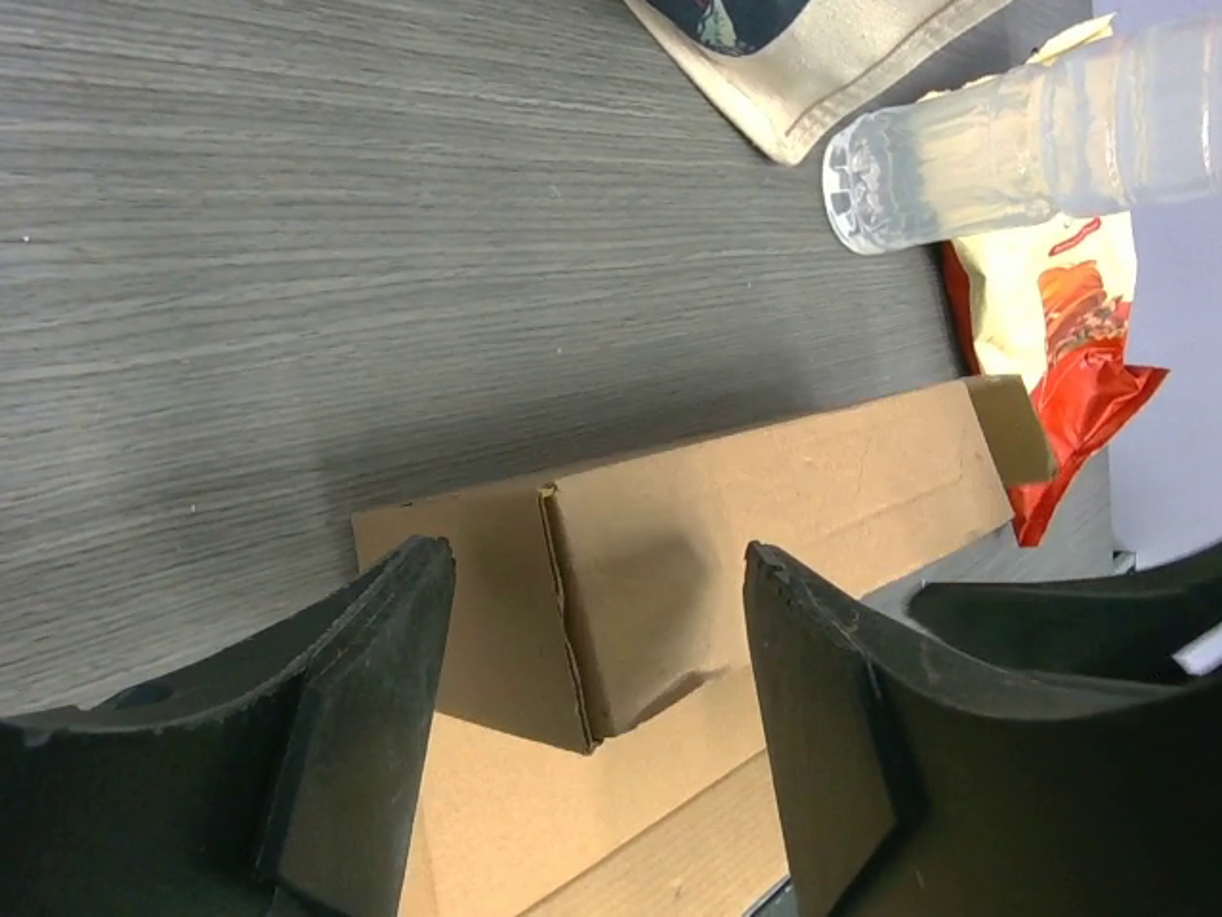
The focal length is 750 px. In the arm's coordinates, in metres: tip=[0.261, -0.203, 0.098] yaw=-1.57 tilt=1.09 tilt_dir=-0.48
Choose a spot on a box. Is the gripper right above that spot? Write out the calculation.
Box: pixel (596, 629)
Spot straight below the gripper: (595, 554)
Error right in the image ~ -0.006 m
Error up in the image ~ -0.013 m
Image right, in the arm's axes = (cos(yaw), sin(yaw)) = (cos(-1.57), sin(-1.57)) = (0.001, -1.000)
Image up, in the arm's axes = (-sin(yaw), cos(yaw)) = (1.000, 0.001)
Move = error right * image right + error up * image up = -0.006 * (0.001, -1.000) + (-0.013) * (1.000, 0.001) = (-0.013, 0.006) m
New position = tip + move = (0.261, -0.203) + (-0.013, 0.006) = (0.248, -0.197) m
Length of the move = sqrt((-0.013)**2 + 0.006**2) = 0.014 m
Lined up (within 0.02 m)? 0.014 < 0.02, so yes
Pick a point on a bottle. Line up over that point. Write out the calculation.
Bottle: pixel (1096, 132)
Spot straight below the gripper: (595, 554)
Error right in the image ~ 0.209 m
Error up in the image ~ 0.140 m
Image right, in the arm's axes = (cos(yaw), sin(yaw)) = (cos(-1.57), sin(-1.57)) = (0.001, -1.000)
Image up, in the arm's axes = (-sin(yaw), cos(yaw)) = (1.000, 0.001)
Move = error right * image right + error up * image up = 0.209 * (0.001, -1.000) + 0.140 * (1.000, 0.001) = (0.140, -0.209) m
New position = tip + move = (0.261, -0.203) + (0.140, -0.209) = (0.401, -0.412) m
Length of the move = sqrt(0.140**2 + (-0.209)**2) = 0.252 m
Lined up before moving (within 0.02 m)? 0.252 >= 0.02, so no
